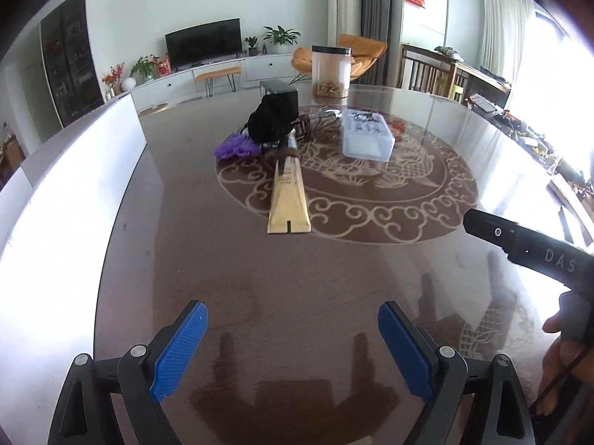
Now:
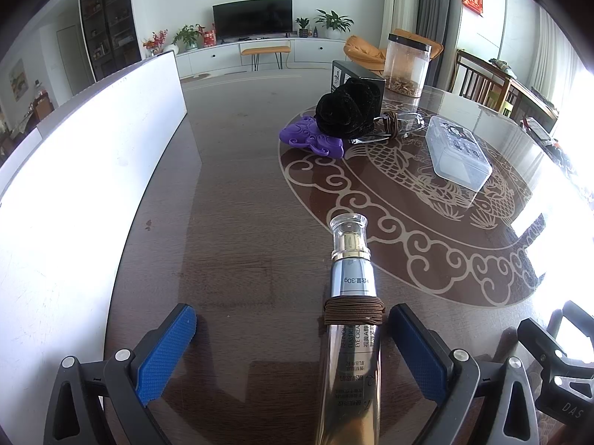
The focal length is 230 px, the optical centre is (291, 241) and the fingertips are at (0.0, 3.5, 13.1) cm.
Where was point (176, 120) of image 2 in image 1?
[138, 151]
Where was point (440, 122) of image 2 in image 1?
[349, 113]
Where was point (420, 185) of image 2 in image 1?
[327, 165]
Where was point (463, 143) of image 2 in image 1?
[366, 125]
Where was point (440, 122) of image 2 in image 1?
[348, 113]
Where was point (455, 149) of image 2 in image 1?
[357, 131]
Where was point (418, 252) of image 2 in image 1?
[318, 211]
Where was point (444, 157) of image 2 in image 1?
[348, 140]
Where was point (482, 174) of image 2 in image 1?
[386, 146]
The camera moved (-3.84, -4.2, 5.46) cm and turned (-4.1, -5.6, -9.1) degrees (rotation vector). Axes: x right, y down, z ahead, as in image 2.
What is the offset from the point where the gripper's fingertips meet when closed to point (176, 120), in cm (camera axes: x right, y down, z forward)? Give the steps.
Same point in image 1: (138, 151)
Lens distortion: too large to triangulate
Depth by eye ≈ 23.9 cm
Right of the camera ≈ -14.8 cm
Down from the camera ≈ -15.7 cm
Offset = (right, down, depth) - fingertips = (-14.8, -15.7, 23.9) - (0.0, 3.5, 13.1) = (-14.8, -19.2, 10.8) cm
Would closing now pinch that exact spot? no
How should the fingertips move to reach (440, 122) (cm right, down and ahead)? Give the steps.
Same point in image 1: (349, 113)
Lens distortion: too large to triangulate
Depth by eye ≈ 19.8 cm
Right of the camera ≈ 17.3 cm
Down from the camera ≈ -13.9 cm
Offset = (right, down, depth) - fingertips = (17.3, -13.9, 19.8) - (0.0, 3.5, 13.1) = (17.3, -17.4, 6.7) cm
Would closing now pinch that exact spot? no
